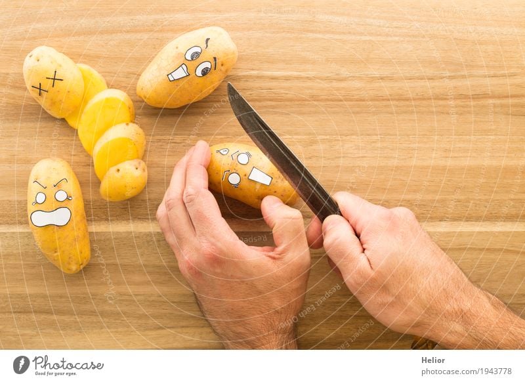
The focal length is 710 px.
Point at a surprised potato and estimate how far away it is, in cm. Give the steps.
Pixel: (188, 68)
Opposite edges: (143, 98), (231, 39)
Span in pixels = sqrt((231 - 143)**2 + (98 - 39)**2) = 106 px
Actual span ~ 8.4 cm
Depth = focal length * actual span / span in pixels = 710 * 8.4 / 106 = 56.3 cm
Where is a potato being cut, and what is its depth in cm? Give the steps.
Pixel: (247, 175)
Opposite edges: (211, 158), (296, 198)
Span in pixels = sqrt((296 - 211)**2 + (198 - 158)**2) = 94 px
Actual span ~ 7.5 cm
Depth = focal length * actual span / span in pixels = 710 * 7.5 / 94 = 56.6 cm
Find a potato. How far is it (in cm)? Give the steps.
Pixel: (58, 214)
Opposite edges: (44, 159), (72, 272)
Span in pixels = sqrt((72 - 44)**2 + (272 - 159)**2) = 116 px
Actual span ~ 9.2 cm
Depth = focal length * actual span / span in pixels = 710 * 9.2 / 116 = 56.3 cm
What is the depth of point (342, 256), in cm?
54.7
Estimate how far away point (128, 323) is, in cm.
58.8
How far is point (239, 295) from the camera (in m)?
0.56
